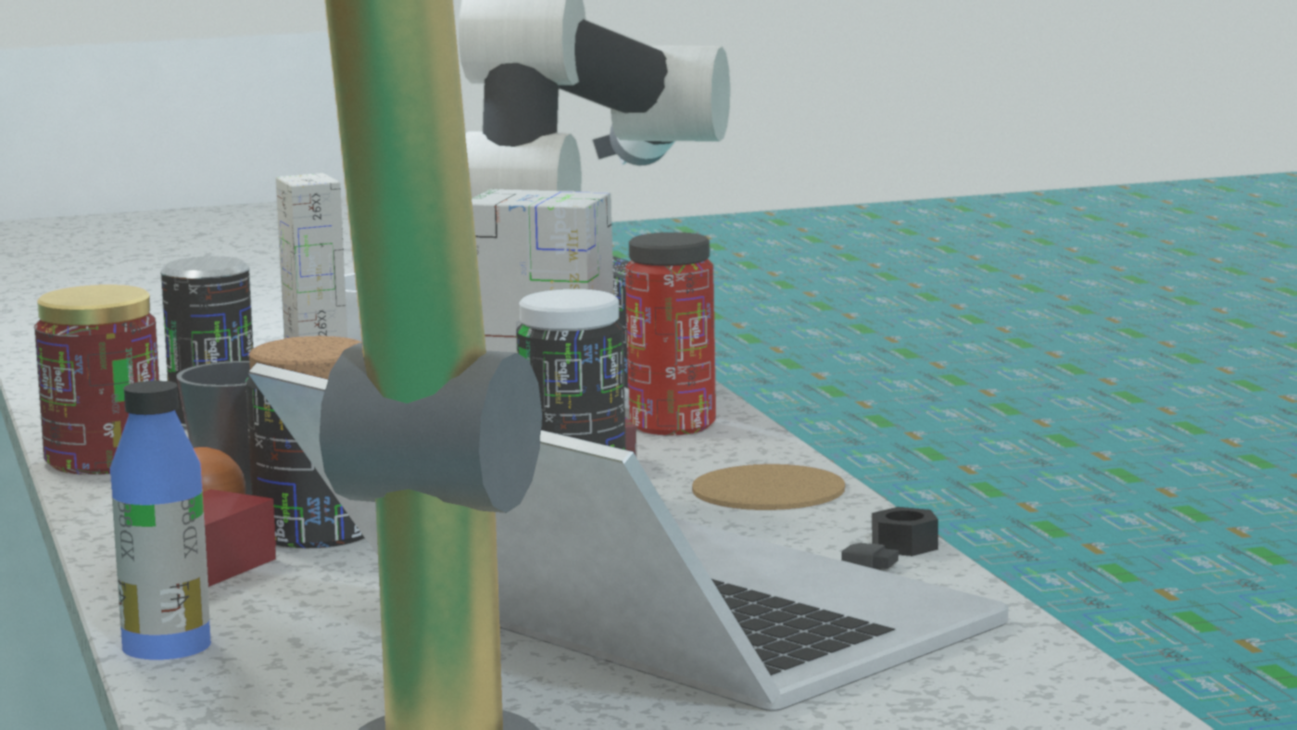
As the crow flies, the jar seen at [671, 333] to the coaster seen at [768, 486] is eighteen centimetres.
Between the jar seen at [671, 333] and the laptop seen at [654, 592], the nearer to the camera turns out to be the laptop.
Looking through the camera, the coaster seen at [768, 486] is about one hundred ninety-five centimetres away.
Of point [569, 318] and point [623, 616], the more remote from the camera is point [569, 318].
